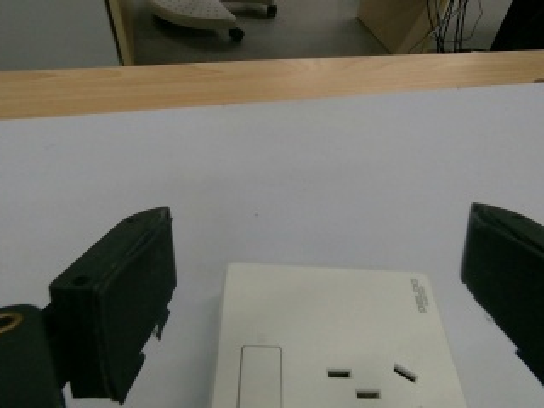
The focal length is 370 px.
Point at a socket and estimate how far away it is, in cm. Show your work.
Location: (337, 349)
Edges: (220, 335), (444, 335)
Span in pixels = 444 - 220 = 224 px
Real span ≈ 8.3 cm
Distance from the camera = focal length · real span / span in pixels = 370 · 8.3 / 224 = 13.7 cm
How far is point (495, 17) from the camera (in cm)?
153.4
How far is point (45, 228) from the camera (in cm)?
17.6
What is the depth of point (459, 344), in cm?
16.1
